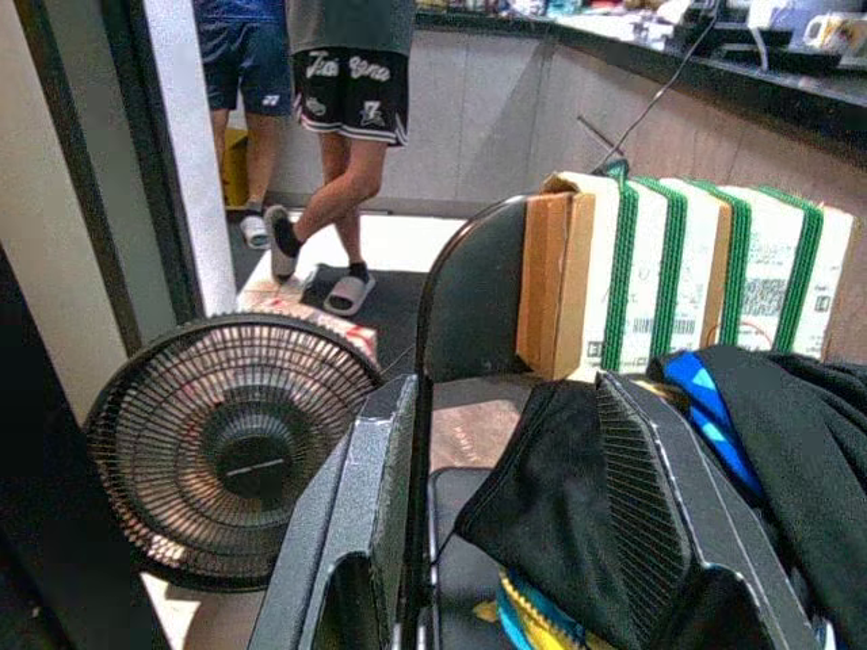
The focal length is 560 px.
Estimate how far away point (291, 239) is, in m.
1.527
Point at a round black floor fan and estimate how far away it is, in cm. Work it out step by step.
Pixel: (224, 447)
Edges: (144, 557), (278, 317)
Size in the image = sqrt((278 - 144)^2 + (557 - 317)^2) = 275 px
Real size ≈ 31.0 cm
Distance from the camera = focal length * real size / size in the image = 560 * 31.0 / 275 = 63.1 cm
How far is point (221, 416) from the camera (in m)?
0.589
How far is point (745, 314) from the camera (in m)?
0.430
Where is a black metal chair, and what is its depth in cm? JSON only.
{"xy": [466, 291], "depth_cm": 50.3}
